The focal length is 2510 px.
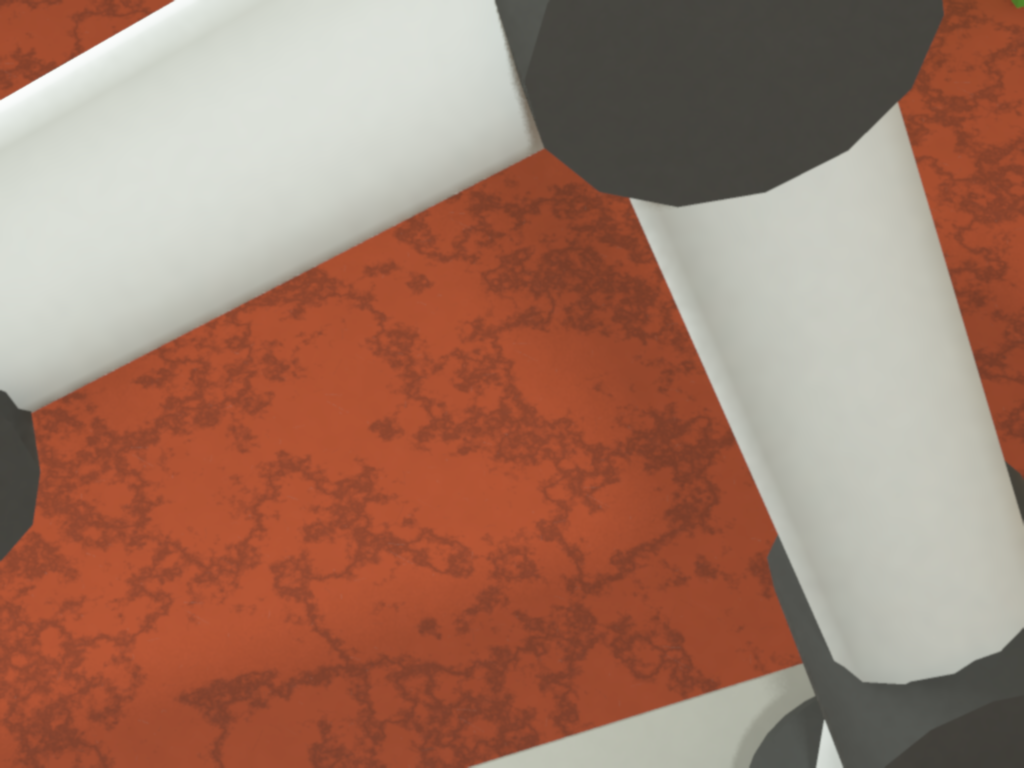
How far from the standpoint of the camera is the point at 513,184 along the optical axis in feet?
6.787

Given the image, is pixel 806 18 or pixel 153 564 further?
pixel 153 564

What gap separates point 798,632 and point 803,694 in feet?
0.514

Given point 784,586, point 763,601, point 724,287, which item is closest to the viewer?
point 724,287

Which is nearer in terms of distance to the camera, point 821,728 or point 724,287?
point 724,287

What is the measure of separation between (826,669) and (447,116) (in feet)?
1.046

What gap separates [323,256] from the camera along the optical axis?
1.981ft

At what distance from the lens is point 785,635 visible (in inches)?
69.70

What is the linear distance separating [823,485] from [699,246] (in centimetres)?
10.7

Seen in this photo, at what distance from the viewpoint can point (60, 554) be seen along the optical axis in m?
1.818

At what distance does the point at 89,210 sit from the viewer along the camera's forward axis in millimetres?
585

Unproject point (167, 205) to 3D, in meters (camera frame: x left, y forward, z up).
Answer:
(0.080, 0.580, 0.041)

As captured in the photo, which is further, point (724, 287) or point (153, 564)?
point (153, 564)

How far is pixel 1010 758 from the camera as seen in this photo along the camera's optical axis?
79.5 cm

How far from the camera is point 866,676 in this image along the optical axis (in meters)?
0.792

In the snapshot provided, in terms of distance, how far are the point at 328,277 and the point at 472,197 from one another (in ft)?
0.477

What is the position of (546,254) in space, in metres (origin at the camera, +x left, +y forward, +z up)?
(-0.028, 2.016, 0.104)

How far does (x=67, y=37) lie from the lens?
2189mm

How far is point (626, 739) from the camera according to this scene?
0.973 meters

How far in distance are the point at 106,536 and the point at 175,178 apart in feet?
4.199

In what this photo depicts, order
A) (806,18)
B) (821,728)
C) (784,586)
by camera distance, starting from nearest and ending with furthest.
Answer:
(806,18), (784,586), (821,728)

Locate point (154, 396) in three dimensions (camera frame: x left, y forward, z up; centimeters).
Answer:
(27.3, 191.7, -1.0)
